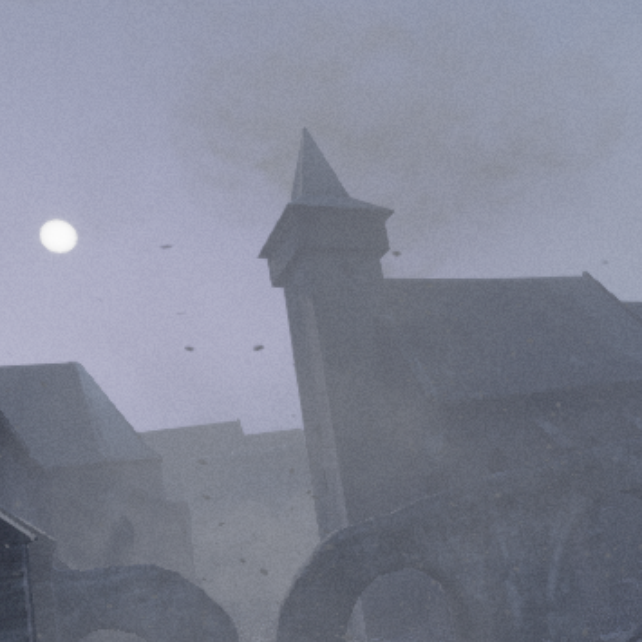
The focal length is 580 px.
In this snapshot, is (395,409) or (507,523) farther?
(395,409)

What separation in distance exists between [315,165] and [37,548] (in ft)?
61.2

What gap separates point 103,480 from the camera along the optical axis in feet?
75.3

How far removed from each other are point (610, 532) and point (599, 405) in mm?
4681

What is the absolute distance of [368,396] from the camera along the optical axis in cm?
2079

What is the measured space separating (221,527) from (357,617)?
2097 centimetres

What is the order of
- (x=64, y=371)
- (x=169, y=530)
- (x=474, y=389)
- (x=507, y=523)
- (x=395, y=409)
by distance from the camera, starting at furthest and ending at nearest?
(x=64, y=371) > (x=169, y=530) > (x=395, y=409) > (x=474, y=389) > (x=507, y=523)

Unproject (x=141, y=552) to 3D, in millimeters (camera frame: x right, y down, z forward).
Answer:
(-6988, 9310, 23642)

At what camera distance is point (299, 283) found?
2288cm

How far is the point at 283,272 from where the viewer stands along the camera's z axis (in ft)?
77.9

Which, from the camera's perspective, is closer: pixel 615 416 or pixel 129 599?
pixel 129 599

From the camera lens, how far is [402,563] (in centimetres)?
1288

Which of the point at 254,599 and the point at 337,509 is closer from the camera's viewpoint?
the point at 337,509

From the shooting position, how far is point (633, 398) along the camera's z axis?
21.6 meters

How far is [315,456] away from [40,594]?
12829 mm

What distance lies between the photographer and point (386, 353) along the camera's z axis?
70.4ft

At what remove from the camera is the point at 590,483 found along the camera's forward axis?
14.7 metres

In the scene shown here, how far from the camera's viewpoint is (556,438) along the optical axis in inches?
739

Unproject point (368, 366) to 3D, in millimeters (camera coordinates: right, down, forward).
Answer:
(1824, 1722, 21207)

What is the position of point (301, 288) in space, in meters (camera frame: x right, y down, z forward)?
(-0.63, -1.18, 22.70)

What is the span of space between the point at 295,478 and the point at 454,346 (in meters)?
24.9

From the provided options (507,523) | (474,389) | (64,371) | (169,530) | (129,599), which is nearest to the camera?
(129,599)

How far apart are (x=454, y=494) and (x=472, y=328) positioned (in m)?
10.2
